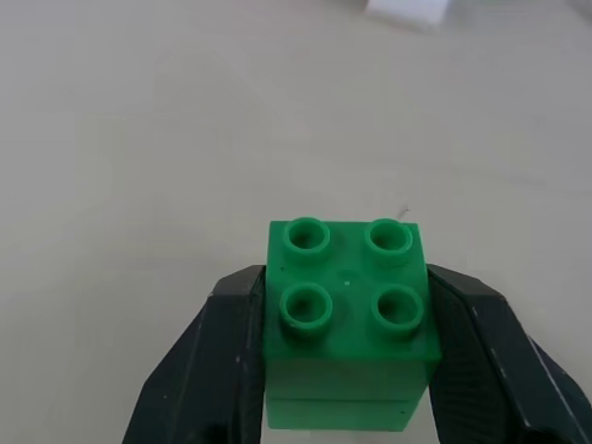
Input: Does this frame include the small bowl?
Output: no
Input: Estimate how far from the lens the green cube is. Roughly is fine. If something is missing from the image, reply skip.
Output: 0.09 m
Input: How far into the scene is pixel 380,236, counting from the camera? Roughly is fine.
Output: 0.09 m
